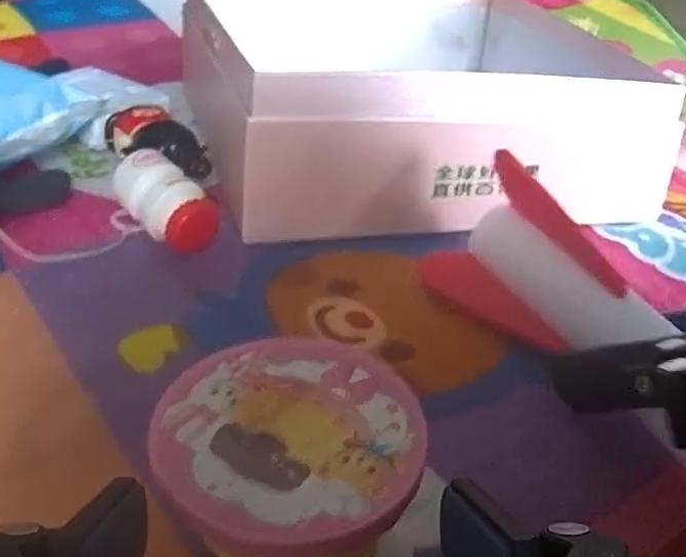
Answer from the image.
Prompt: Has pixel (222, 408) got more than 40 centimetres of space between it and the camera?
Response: No.

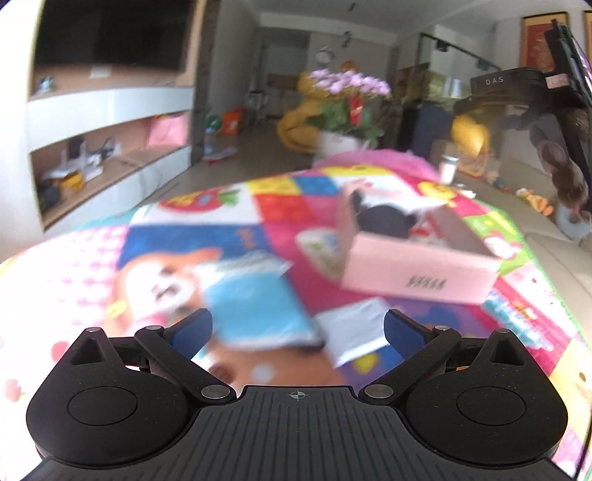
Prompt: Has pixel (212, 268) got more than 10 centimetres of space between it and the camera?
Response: Yes.

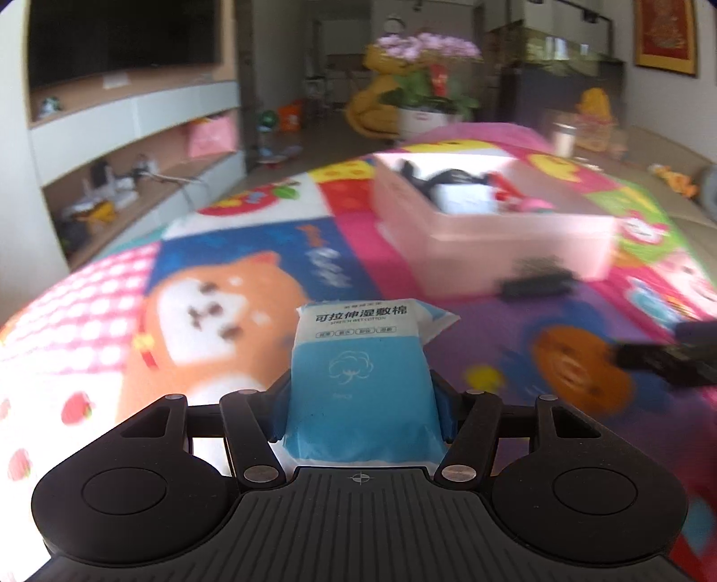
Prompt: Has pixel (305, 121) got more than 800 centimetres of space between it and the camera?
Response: No.

